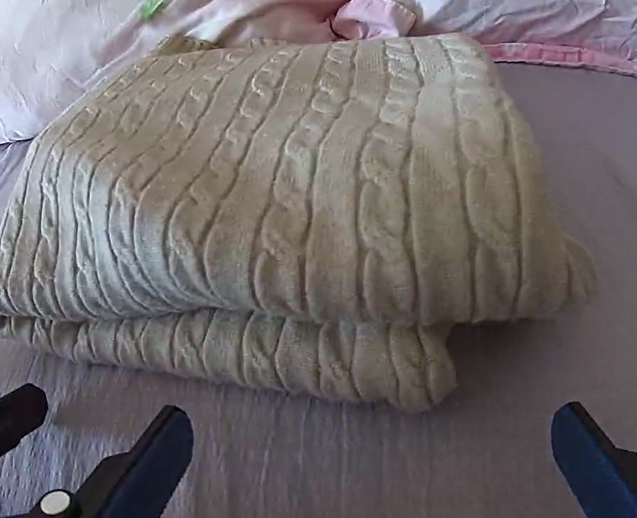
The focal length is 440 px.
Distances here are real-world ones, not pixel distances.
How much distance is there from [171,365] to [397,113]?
11.2cm

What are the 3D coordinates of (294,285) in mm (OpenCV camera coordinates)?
(-6, 6, 106)

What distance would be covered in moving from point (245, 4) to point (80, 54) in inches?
5.81

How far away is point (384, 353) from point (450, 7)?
0.868 feet

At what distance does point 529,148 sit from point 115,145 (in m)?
0.142

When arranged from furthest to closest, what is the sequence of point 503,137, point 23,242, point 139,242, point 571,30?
1. point 571,30
2. point 23,242
3. point 139,242
4. point 503,137

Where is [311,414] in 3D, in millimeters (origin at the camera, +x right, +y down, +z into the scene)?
(-3, 50, 133)

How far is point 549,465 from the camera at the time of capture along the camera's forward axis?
10.4cm

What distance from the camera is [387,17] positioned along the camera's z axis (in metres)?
0.276

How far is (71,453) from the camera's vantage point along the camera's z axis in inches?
5.34

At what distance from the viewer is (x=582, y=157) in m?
0.198

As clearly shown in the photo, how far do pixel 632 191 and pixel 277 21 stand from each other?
259 millimetres

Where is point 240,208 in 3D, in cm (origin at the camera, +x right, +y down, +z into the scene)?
(-2.2, -1.4, 11.9)

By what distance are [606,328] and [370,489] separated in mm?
100

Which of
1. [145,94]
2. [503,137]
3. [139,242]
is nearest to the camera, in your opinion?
[503,137]

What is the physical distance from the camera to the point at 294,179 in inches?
4.89

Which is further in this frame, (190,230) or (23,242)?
(23,242)

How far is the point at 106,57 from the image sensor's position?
0.303 m

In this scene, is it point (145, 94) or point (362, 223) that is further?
point (145, 94)

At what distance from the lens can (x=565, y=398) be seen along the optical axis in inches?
4.62

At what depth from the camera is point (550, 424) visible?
0.113 meters

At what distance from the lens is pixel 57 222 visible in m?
0.148

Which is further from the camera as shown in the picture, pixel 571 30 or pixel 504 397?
pixel 571 30
